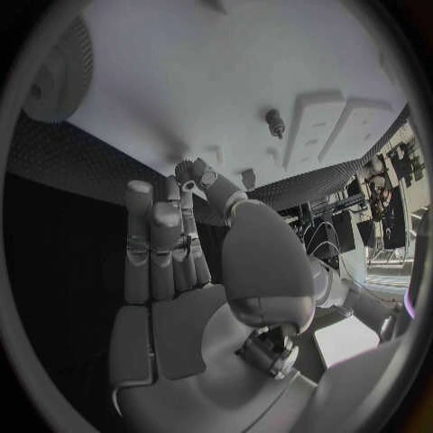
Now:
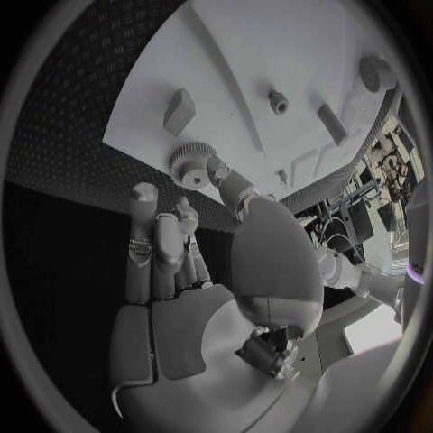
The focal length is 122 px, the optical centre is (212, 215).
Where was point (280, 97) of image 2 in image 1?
moved
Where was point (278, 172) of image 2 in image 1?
[265, 117]
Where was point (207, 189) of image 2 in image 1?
[109, 133]
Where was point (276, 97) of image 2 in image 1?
moved
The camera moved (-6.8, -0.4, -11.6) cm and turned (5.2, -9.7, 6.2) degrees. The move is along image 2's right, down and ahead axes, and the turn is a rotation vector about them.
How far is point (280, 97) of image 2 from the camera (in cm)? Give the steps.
In image 1: it moved, so can't triangulate
Estimated depth ≈ 6.5 cm
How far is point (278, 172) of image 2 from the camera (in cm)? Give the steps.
In image 1: (265, 117)
Lens distortion: too large to triangulate
Estimated depth ≈ 20.3 cm
